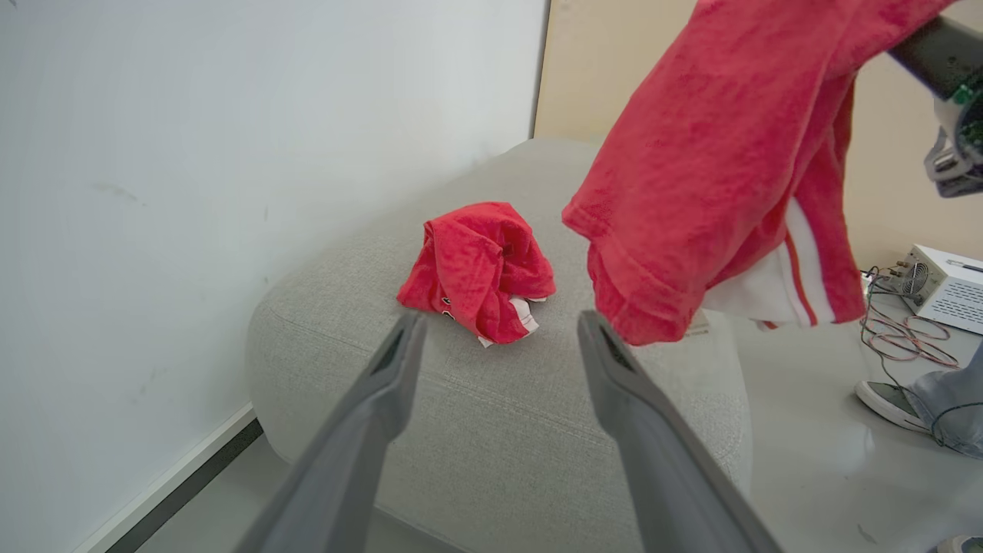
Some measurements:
To fit around the garment at (482, 269), the fingers should spread 13.5 centimetres.
Measured from the camera, the garment at (482, 269) is 34.8 centimetres away.
